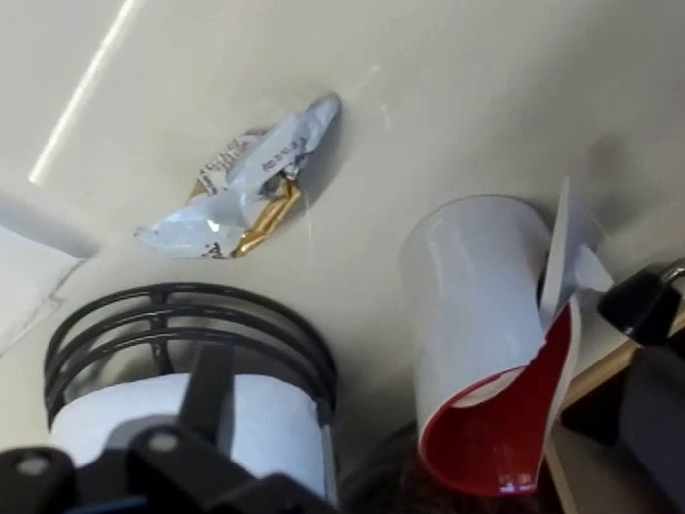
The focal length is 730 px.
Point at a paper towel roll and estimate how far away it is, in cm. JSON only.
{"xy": [278, 437], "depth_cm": 33.1}
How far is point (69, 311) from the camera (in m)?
0.379
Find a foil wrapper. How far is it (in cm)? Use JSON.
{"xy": [247, 189], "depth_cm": 27.7}
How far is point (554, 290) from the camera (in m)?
0.283
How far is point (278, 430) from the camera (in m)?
0.334
